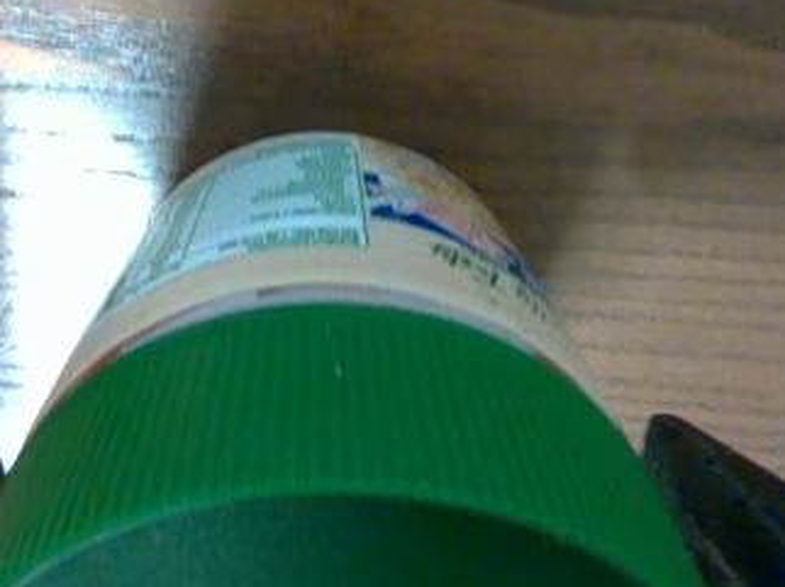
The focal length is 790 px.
To aim at the green-lidded jar, where should the TCP go, across and up or down? Reply in plain English.
Shift it 2 millimeters to the right and 33 millimeters up.
